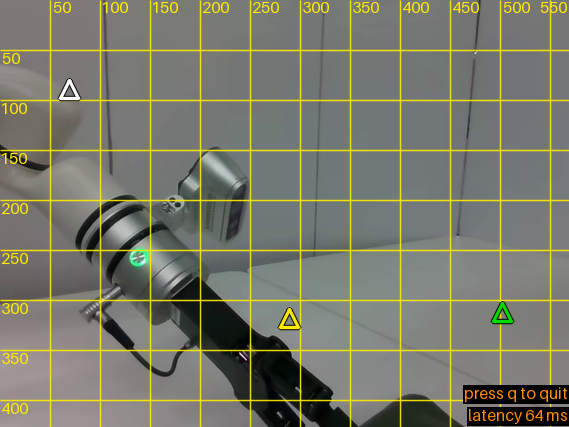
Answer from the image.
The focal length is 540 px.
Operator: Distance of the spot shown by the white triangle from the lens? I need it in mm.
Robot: 782 mm
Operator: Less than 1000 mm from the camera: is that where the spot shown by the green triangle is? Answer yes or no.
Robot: yes
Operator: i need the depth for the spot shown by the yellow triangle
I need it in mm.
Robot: 718 mm
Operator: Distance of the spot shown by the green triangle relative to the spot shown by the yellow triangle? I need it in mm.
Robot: 302 mm
